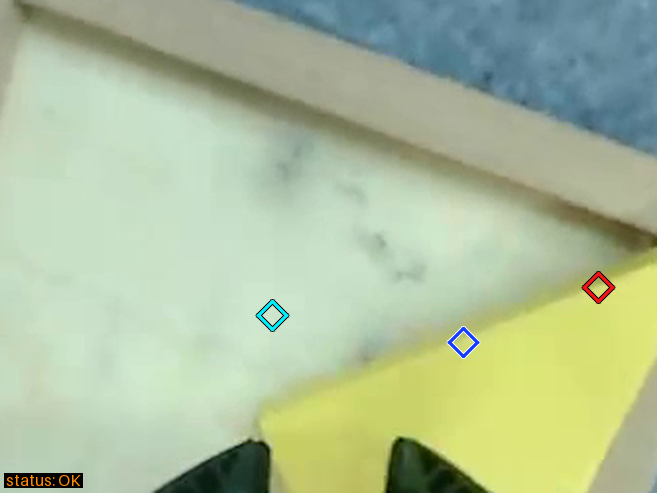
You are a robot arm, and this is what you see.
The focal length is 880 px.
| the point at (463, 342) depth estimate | 13 cm |
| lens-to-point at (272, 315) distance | 14 cm |
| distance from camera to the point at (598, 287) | 13 cm |
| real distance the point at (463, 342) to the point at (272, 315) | 3 cm |
